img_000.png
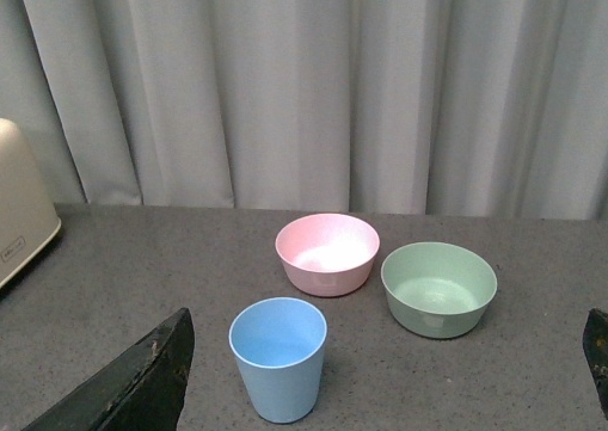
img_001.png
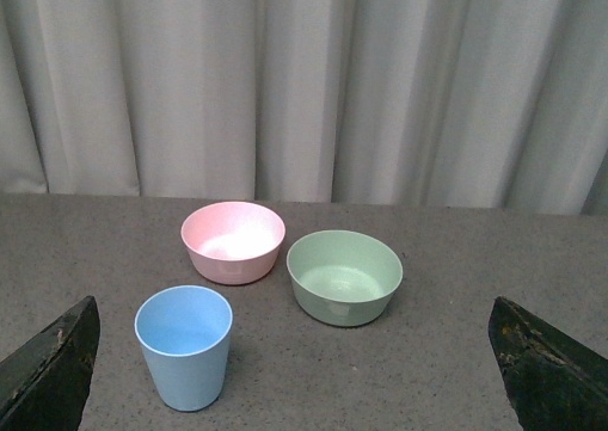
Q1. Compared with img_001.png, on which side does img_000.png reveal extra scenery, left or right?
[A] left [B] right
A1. [A]

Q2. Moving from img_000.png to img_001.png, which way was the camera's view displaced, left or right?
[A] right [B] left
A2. [A]

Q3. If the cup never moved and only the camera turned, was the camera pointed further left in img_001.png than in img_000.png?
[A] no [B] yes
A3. [A]

